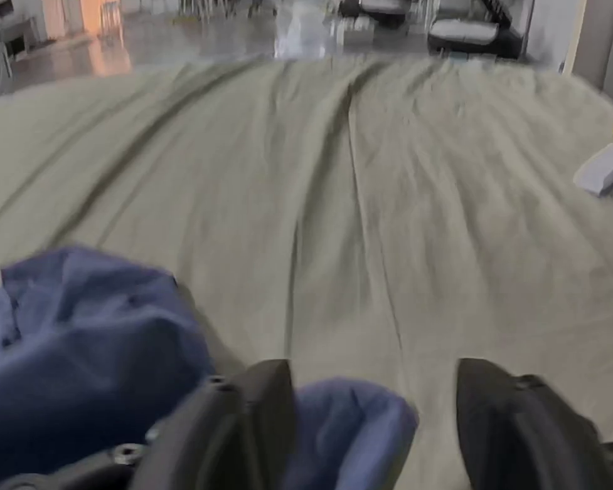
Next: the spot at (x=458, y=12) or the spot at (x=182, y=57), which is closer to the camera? spot at (x=182, y=57)
